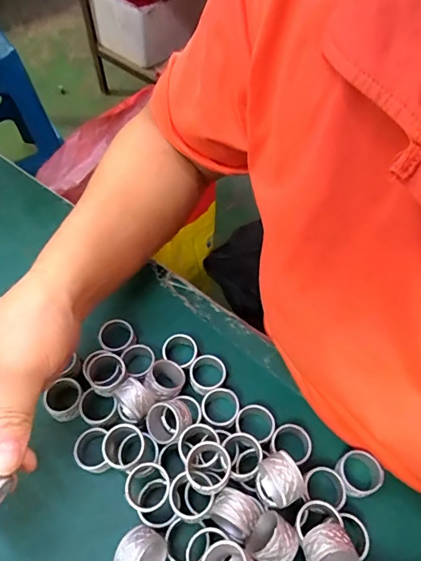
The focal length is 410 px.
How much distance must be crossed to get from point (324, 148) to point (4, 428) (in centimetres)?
21.4

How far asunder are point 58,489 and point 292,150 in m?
0.27

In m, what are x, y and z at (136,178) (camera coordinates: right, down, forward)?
(-0.054, -0.075, 0.302)

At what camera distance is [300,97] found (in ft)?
0.66

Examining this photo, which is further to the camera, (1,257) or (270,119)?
(1,257)

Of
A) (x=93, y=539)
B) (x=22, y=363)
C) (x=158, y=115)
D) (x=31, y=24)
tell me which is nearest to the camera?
(x=22, y=363)

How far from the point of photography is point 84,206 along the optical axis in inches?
11.69

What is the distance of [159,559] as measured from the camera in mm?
241

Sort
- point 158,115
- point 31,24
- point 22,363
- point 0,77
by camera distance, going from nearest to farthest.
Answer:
point 22,363 < point 158,115 < point 0,77 < point 31,24

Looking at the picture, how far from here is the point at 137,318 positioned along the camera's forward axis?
1.170 ft

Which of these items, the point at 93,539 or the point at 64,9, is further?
the point at 64,9

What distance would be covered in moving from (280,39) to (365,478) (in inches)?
10.87

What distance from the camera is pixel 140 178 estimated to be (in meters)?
0.30

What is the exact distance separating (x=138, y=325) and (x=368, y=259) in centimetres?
20.7

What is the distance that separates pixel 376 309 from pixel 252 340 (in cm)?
14.7

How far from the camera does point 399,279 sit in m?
0.20

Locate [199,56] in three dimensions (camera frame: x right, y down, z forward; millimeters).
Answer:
(-7, -137, 253)

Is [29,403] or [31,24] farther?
[31,24]

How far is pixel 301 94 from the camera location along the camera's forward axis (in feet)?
0.66

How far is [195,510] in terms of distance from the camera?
26.1 cm

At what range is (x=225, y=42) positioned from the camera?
0.754 feet

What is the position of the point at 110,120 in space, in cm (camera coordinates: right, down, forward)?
(-17.0, -27.2, 70.2)

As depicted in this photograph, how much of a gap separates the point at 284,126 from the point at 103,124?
56.9 cm
